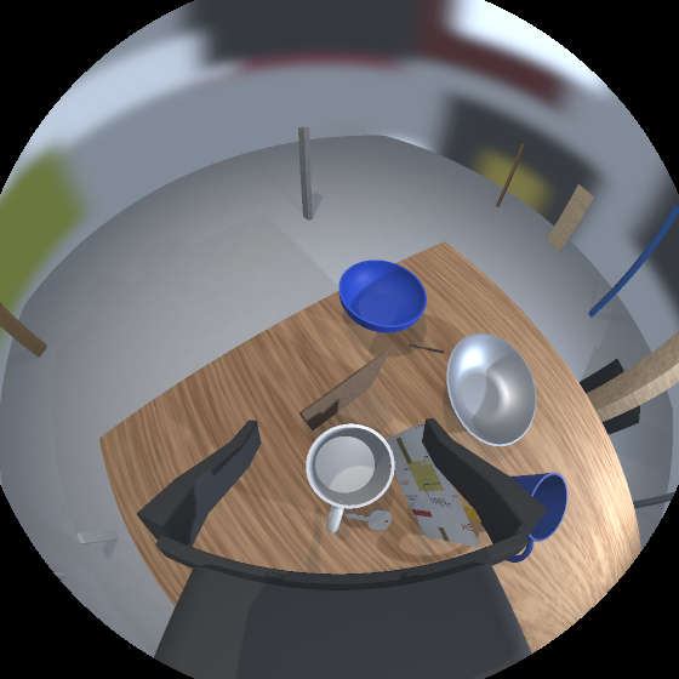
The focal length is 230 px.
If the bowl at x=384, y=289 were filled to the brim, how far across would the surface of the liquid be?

about 0.13 m

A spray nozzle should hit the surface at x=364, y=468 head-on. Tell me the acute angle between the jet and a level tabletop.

about 90°

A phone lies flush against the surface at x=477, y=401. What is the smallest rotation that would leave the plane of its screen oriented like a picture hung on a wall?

about 90°

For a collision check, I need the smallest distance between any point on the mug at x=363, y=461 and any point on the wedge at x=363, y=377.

about 0.02 m

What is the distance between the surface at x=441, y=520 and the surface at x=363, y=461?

about 0.12 m

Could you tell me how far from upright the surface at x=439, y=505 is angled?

about 12°

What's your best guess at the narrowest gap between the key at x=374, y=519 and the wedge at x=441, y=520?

about 0.03 m

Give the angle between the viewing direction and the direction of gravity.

about 30°

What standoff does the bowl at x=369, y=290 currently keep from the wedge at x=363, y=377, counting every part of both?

about 0.05 m

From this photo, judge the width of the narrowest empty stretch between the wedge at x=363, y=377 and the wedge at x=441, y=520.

about 0.06 m

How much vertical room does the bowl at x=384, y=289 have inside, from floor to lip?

about 0.05 m

